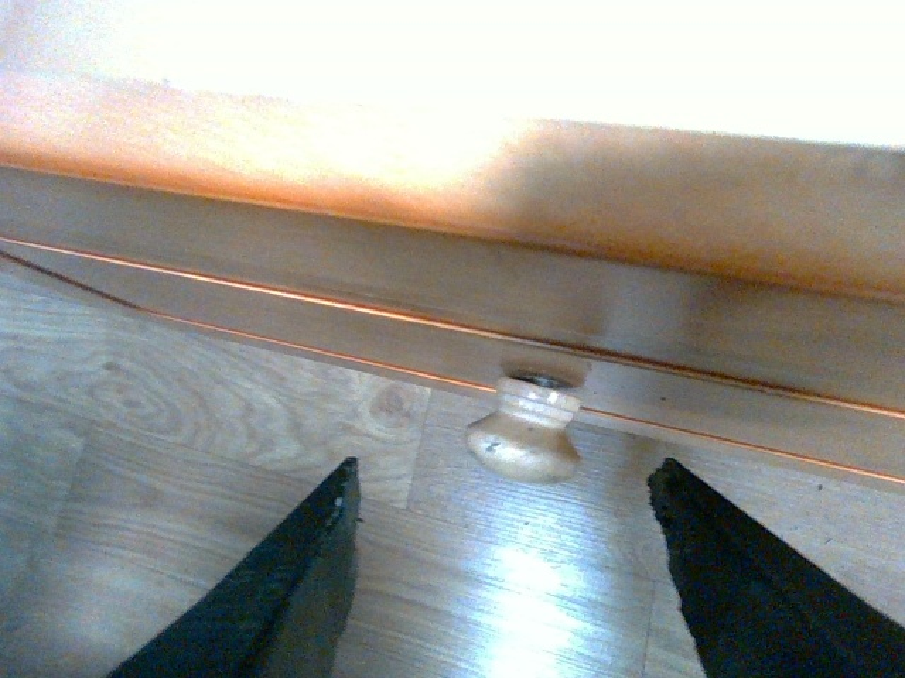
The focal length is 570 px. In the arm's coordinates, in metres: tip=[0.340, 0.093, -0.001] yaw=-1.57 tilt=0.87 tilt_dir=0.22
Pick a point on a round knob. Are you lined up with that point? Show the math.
Round knob: pixel (525, 431)
Going straight down, the gripper lands at: (509, 478)
Gap right in the image ≈ 0.003 m
Gap up in the image ≈ 0.009 m
Image right, in the arm's axes = (cos(yaw), sin(yaw)) = (cos(-1.57), sin(-1.57)) = (0.001, -1.000)
Image up, in the arm's axes = (-sin(yaw), cos(yaw)) = (1.000, 0.001)
Move = gap right * image right + gap up * image up = 0.003 * (0.001, -1.000) + 0.009 * (1.000, 0.001) = (0.009, -0.003) m
Target = tip + move = (0.340, 0.093) + (0.009, -0.003) = (0.349, 0.090) m
Distance to move = sqrt(0.009^2 + (-0.003)^2) = 0.009 m
Lined up (within 0.02 m)? 0.009 < 0.02, so yes
